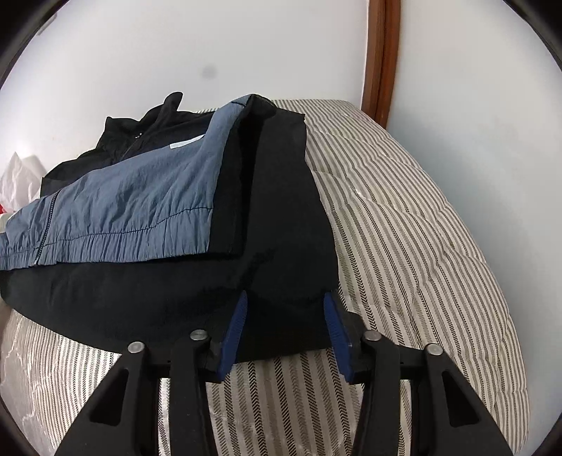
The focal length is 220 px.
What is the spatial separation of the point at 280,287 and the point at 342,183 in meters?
0.155

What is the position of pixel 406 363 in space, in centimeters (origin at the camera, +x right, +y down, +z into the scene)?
(4.2, 4.4, 5.9)

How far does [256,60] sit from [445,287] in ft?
1.740

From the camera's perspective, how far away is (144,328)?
10.8 cm

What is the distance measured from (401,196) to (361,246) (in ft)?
0.306

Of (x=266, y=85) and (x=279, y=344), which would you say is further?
(x=266, y=85)

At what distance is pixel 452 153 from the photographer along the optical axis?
0.310 metres

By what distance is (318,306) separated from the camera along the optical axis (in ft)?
0.365

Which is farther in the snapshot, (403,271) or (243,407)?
(403,271)

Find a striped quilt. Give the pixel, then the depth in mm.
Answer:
(420,246), 174 mm

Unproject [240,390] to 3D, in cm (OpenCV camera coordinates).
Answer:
(-2.9, 9.4, 10.7)

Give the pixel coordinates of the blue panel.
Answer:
(134, 210)

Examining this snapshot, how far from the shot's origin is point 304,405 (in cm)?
10.2

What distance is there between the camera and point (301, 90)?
1.441ft

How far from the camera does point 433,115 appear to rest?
1.072 ft

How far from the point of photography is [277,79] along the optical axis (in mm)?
409

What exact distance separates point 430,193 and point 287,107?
0.322 metres

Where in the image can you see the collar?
[154,116]

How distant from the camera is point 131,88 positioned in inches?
12.82

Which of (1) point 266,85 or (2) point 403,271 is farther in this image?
(1) point 266,85
